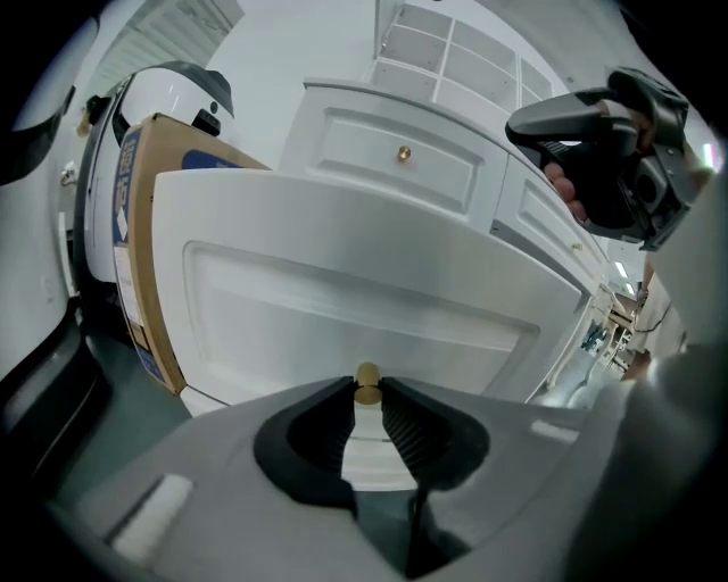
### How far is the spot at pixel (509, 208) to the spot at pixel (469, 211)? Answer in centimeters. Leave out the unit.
9.4

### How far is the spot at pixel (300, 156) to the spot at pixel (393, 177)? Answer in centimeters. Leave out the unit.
14.5

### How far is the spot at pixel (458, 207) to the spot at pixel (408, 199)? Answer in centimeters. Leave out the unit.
8.6

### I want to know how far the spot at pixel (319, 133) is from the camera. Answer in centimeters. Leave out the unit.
20.1

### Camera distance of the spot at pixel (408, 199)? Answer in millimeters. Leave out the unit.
241

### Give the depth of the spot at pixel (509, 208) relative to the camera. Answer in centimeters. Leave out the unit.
24.3

